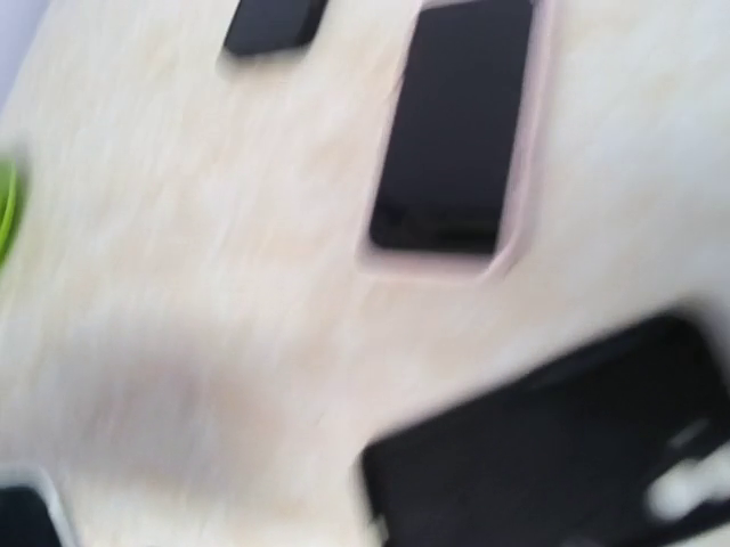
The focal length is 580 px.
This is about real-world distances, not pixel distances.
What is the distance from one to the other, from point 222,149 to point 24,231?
0.826 ft

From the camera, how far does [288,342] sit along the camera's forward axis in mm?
289

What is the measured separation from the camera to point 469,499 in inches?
8.65

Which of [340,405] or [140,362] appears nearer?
[340,405]

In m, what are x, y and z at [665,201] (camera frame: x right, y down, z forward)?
(0.121, -0.029, 0.213)

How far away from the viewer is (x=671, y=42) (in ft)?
0.744

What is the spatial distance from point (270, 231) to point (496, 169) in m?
0.133

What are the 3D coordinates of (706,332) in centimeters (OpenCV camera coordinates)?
(12.6, 2.1, 19.2)

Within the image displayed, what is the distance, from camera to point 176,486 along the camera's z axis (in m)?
0.302

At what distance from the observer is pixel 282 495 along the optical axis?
0.873ft

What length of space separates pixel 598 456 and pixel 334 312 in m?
0.137

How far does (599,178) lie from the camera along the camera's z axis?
22.9 cm

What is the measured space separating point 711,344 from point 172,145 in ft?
1.133

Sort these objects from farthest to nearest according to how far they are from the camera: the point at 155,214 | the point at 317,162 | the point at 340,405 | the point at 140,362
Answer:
1. the point at 155,214
2. the point at 140,362
3. the point at 317,162
4. the point at 340,405

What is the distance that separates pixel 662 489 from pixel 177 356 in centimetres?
25.9

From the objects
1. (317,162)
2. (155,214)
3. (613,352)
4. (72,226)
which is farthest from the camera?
(72,226)

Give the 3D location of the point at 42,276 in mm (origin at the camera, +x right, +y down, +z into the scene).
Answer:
(-259, 2, 441)

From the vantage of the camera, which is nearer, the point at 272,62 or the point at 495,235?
the point at 495,235

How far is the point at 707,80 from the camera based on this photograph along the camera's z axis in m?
0.214

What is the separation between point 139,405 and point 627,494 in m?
0.271

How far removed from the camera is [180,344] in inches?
12.98

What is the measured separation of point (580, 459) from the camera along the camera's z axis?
20.3cm
